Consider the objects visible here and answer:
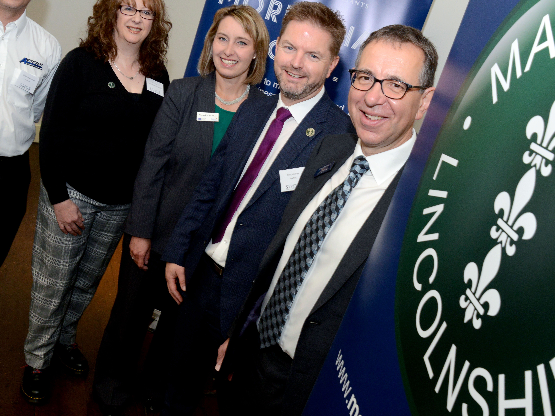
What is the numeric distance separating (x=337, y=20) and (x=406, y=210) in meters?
1.24

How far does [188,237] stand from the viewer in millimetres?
2130

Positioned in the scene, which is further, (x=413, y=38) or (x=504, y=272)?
(x=413, y=38)

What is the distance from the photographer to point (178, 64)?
532 centimetres

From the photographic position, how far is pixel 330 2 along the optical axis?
2890 millimetres

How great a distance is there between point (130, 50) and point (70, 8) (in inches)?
148

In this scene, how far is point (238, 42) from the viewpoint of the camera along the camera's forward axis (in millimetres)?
2244

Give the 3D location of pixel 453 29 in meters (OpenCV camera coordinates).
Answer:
(1.06, -1.07, 3.26)

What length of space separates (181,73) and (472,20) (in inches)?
177

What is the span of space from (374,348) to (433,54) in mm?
823

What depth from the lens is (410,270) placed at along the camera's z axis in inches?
40.0

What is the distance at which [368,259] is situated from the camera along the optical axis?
132 cm

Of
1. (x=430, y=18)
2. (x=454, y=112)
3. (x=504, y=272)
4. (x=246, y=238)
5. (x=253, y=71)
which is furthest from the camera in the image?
(x=430, y=18)

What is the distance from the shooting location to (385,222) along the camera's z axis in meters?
1.26

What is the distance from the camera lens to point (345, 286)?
4.88 feet

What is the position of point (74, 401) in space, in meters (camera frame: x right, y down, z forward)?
(-0.93, 0.89, 2.51)

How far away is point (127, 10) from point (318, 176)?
1123 millimetres

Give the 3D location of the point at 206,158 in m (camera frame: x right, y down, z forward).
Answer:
(-0.29, -0.21, 2.23)

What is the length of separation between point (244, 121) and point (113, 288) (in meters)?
1.94

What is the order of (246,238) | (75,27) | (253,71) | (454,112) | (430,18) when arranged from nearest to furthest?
(454,112) < (246,238) < (253,71) < (430,18) < (75,27)

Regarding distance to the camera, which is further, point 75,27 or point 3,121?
point 75,27

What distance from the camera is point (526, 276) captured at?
2.27 feet

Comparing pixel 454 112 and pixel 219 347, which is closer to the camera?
pixel 454 112
